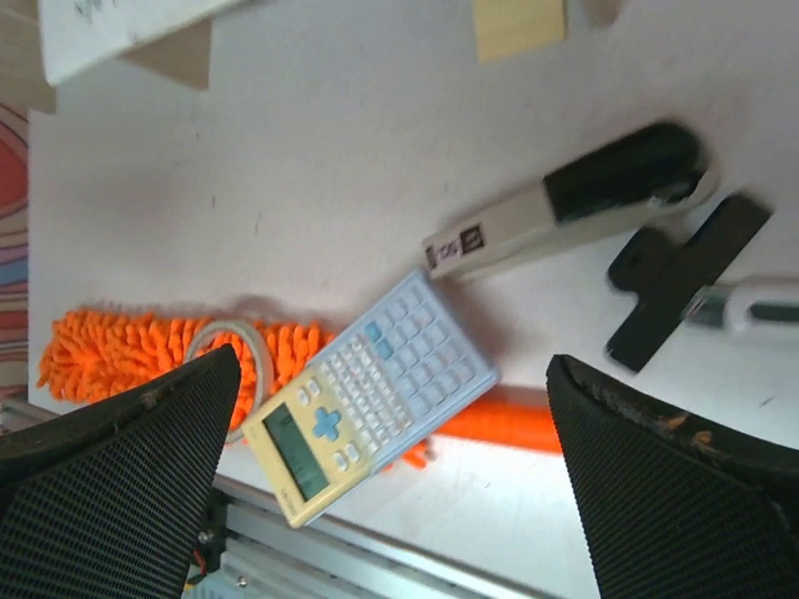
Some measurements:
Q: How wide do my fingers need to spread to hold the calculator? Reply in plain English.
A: Close to 7.9 centimetres.
